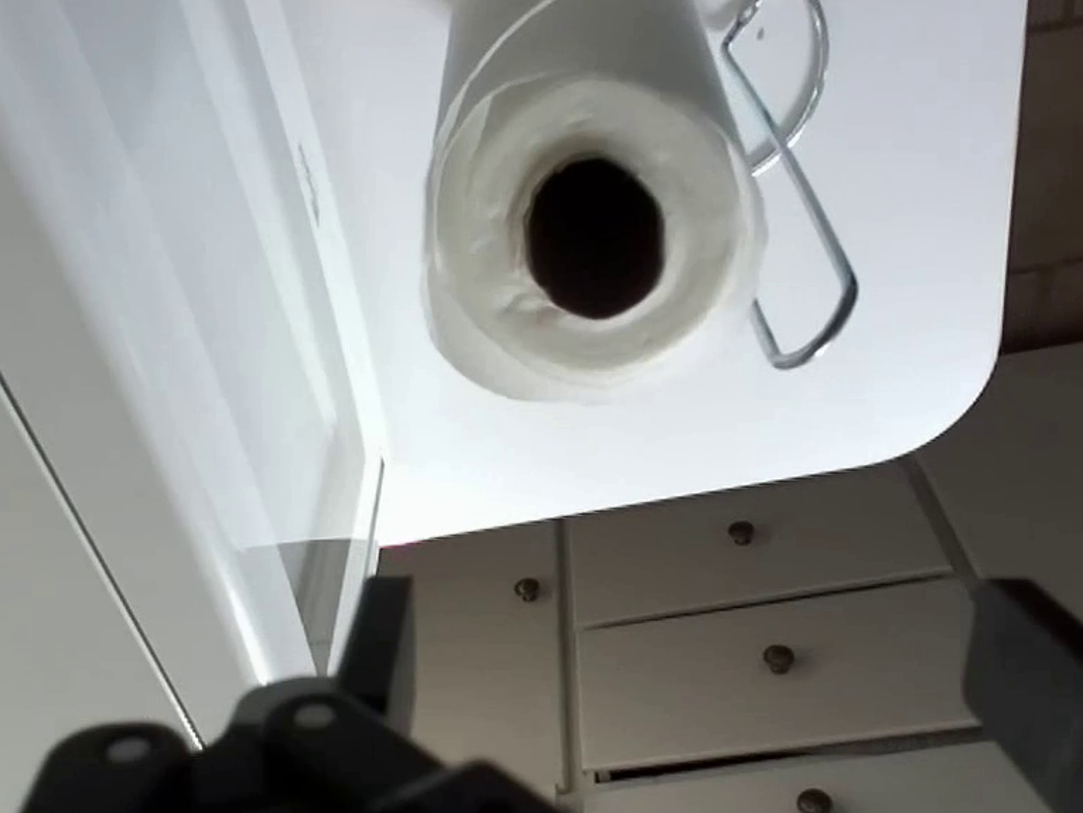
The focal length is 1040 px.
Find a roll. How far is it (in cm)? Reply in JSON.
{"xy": [594, 234], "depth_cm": 30.0}
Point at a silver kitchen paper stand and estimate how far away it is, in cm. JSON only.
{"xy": [783, 127], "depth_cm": 54.5}
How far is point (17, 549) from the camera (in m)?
0.326
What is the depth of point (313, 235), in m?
0.519
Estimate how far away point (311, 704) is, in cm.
11.6
